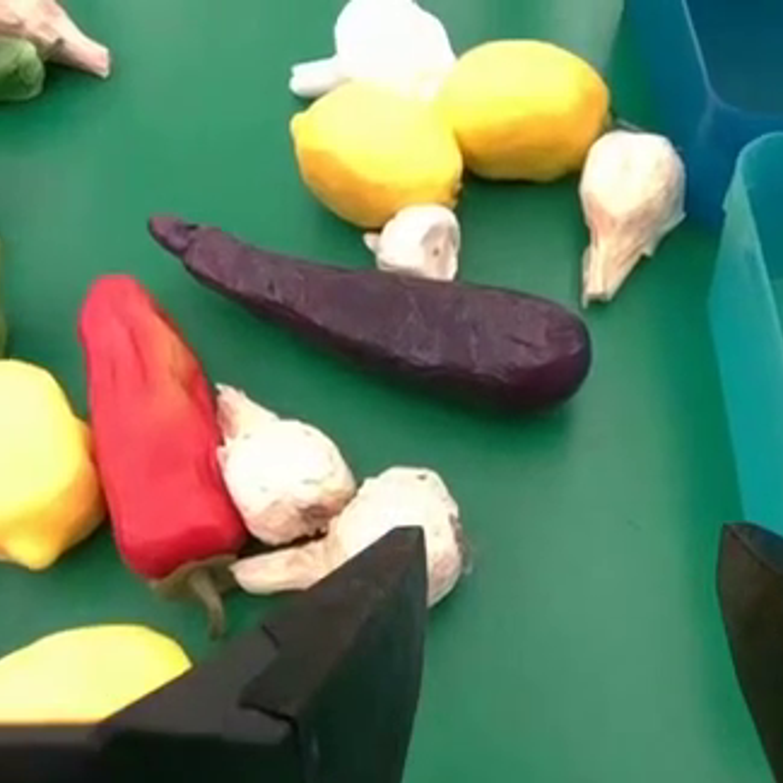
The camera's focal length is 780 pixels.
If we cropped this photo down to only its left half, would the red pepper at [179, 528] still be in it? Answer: Yes.
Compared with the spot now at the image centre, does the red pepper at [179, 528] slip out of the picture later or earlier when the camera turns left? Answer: Later.
